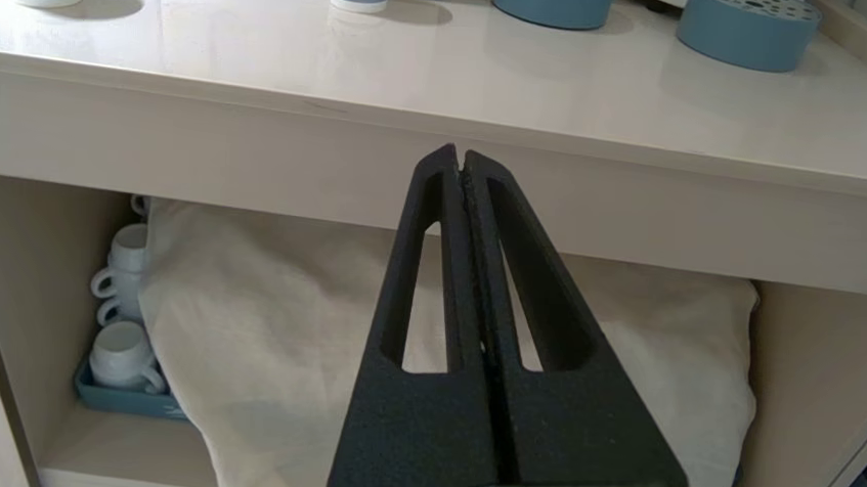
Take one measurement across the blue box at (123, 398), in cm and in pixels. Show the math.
Physical span ≈ 12.6 cm
Edges: (75, 378), (176, 420)
Span in pixels = √((176 − 75)² + (420 − 378)²) = 109 px
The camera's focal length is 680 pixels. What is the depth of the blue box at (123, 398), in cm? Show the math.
Depth = focal length × physical span ÷ span in pixels = 680 × 12.6 ÷ 109 = 78.6 cm
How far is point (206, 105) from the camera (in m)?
0.462
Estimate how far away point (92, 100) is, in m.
0.466
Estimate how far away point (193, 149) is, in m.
0.485
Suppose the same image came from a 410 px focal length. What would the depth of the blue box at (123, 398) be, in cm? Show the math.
Depth = focal length × physical span ÷ span in pixels = 410 × 12.6 ÷ 109 = 47.4 cm
